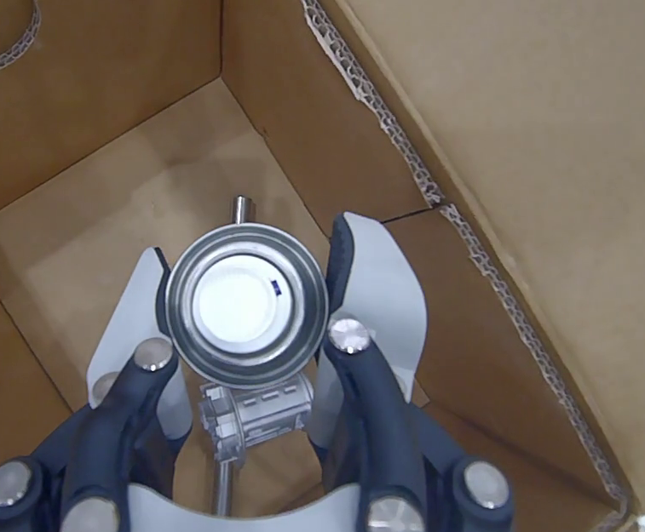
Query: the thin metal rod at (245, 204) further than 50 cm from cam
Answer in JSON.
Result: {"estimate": false}
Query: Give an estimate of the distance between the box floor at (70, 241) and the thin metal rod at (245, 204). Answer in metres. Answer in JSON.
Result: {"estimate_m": 0.124}
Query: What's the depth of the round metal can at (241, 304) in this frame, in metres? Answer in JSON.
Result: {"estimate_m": 0.103}
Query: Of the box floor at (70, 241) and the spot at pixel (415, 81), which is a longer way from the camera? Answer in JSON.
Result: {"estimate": "box floor at (70, 241)"}
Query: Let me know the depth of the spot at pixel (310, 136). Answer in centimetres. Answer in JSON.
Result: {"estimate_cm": 21.7}
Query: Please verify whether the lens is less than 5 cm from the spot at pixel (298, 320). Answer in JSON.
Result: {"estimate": false}
